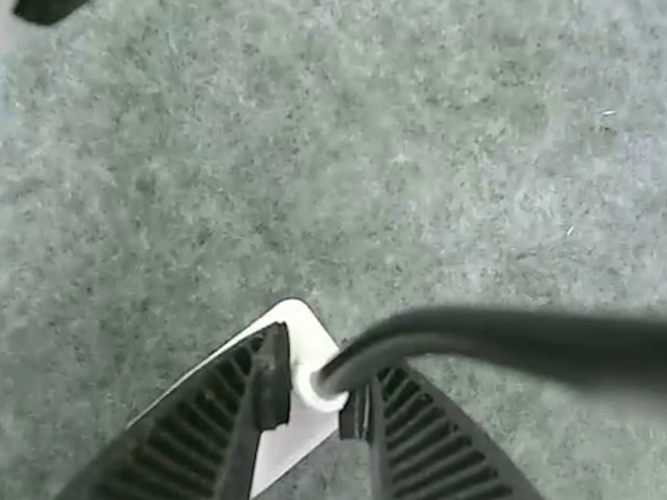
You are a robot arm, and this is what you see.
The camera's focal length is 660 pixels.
Depth to the surface at (465, 369), please. Answer in millimeters. Digits only. Answer: 162
Find the distance between the surface at (168, 60) and the surface at (6, 111). Answer in millimeters. Digits only. Answer: 37
If I'm looking through this camera, how far away is the surface at (431, 287), in millimeters? Digits only. Answer: 161
Estimate the camera's range to the surface at (168, 60). Answer in millimeters. Digits only. Answer: 153
Camera-to-surface at (380, 201) range, in millimeters? Digits only. Answer: 161
How much distance separates the camera from the surface at (89, 171), in millimeters? Digits only. Answer: 149
